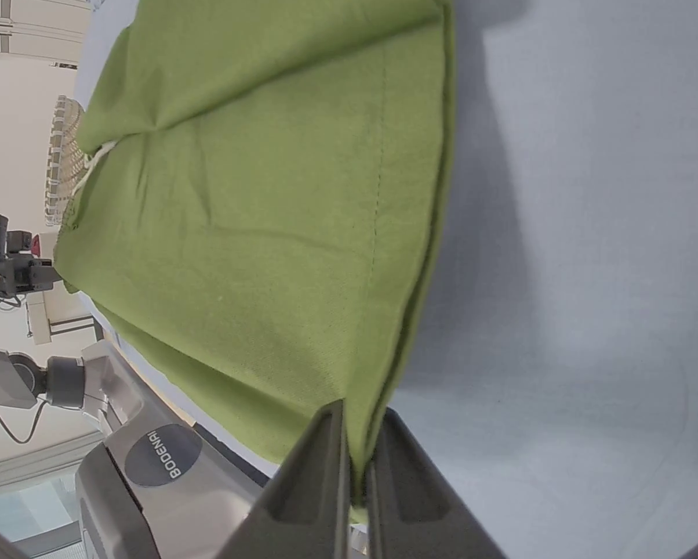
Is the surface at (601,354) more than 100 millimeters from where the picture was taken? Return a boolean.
false

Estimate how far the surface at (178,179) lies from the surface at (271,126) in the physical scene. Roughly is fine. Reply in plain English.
They're about 86 millimeters apart.

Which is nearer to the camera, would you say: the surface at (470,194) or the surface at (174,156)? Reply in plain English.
The surface at (470,194) is nearer.

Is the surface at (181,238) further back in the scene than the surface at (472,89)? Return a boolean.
true

